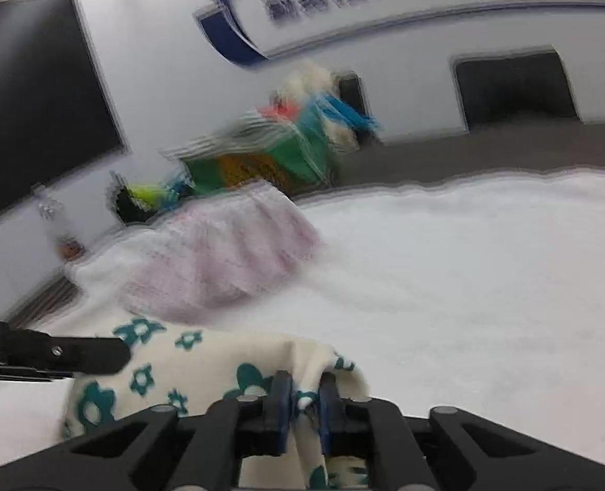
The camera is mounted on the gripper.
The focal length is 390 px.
Input: distance camera point (354, 435)
Output: Its depth is about 0.09 meters.
Input: Checking: how far is point (134, 44) from my camera right now?
Output: Maybe 2.60 meters.
Input: what is distance between point (419, 100) and point (443, 45)
Output: approx 0.41 meters
Input: How far back from the lens is point (385, 73)?
Output: It's about 2.30 meters away.
Input: How far off is point (197, 262) from whoever took this picture?
Output: It's roughly 0.40 meters from the lens.
